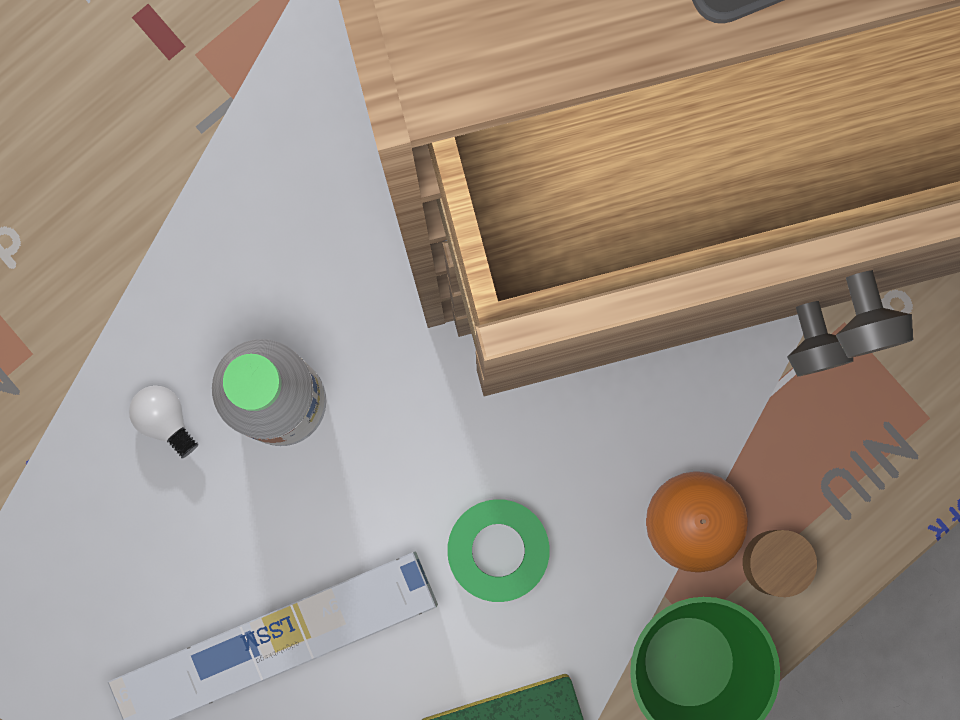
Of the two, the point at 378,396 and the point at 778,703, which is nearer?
the point at 378,396

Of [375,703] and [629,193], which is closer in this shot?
[629,193]

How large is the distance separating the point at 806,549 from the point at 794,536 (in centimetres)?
1.0

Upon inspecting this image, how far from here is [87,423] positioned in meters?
1.155

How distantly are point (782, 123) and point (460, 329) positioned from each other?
0.409m

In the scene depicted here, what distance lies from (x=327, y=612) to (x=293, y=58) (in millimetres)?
346

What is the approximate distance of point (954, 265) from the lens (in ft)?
2.567

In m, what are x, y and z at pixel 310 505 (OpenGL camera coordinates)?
(-0.104, -0.089, -1.150)

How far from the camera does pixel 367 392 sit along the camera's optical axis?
1.156 meters

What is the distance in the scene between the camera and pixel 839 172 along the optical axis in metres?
0.724

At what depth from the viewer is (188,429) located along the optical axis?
115.4 centimetres

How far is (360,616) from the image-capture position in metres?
1.096

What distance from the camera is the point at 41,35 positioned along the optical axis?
117.8cm

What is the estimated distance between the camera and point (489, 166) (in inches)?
28.53

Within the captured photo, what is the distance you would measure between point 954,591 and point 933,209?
1.451 m

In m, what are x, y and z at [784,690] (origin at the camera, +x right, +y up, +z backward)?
(0.323, -0.351, -1.998)

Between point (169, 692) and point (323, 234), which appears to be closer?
point (169, 692)
